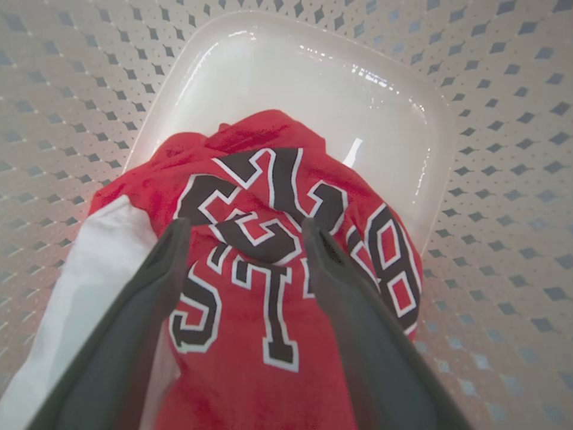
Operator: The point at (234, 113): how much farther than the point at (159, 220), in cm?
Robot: 3.2
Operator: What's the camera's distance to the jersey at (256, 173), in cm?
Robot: 15.3
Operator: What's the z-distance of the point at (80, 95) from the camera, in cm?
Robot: 11.9
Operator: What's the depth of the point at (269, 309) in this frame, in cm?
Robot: 12.1
